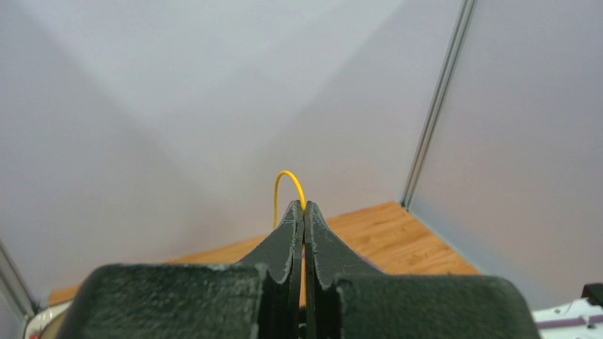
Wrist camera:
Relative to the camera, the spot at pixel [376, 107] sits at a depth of 926 mm.
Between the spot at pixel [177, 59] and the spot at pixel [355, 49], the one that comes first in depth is the spot at pixel [177, 59].
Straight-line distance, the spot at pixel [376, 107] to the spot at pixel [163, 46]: 596 mm.
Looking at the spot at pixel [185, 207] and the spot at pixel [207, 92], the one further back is the spot at pixel [185, 207].
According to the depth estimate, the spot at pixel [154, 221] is 775 mm from the camera.
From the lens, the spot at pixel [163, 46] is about 596 mm away.
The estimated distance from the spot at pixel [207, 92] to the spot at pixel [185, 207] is 310 mm.
